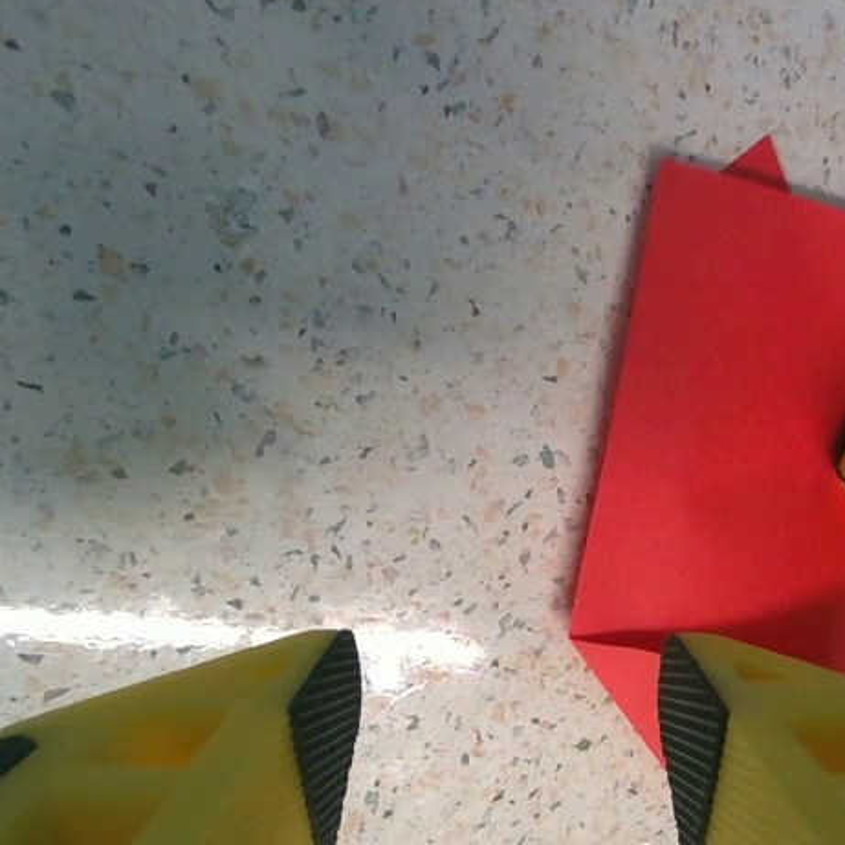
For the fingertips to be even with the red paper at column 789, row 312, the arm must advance 84 mm.
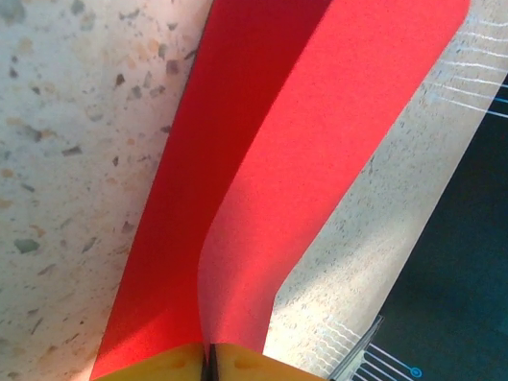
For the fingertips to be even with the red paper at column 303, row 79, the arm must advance 34 mm.
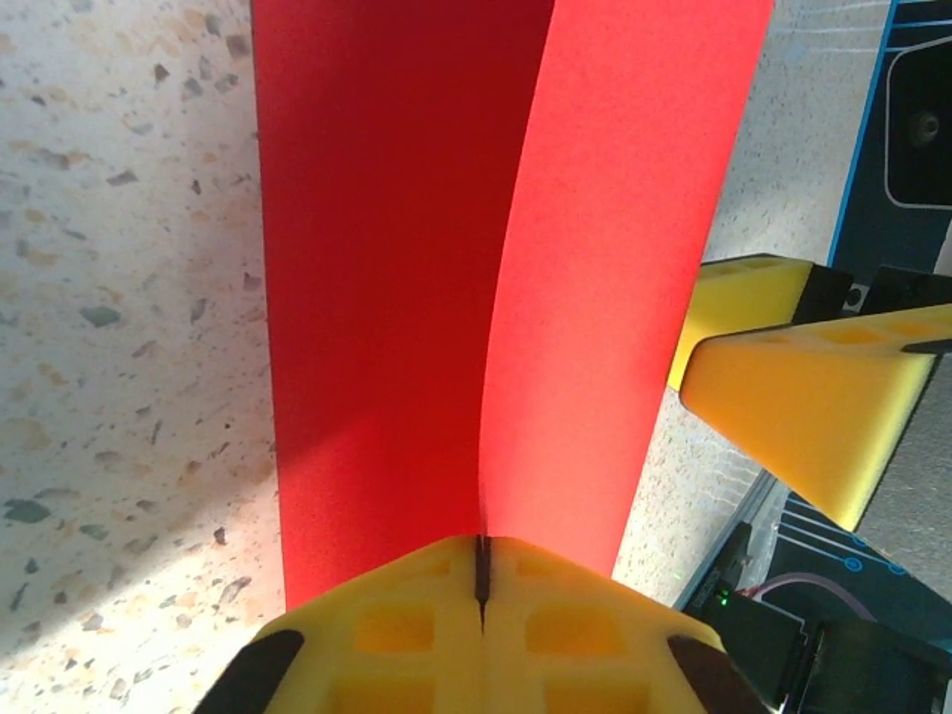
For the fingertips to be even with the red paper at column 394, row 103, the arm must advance 14 mm.
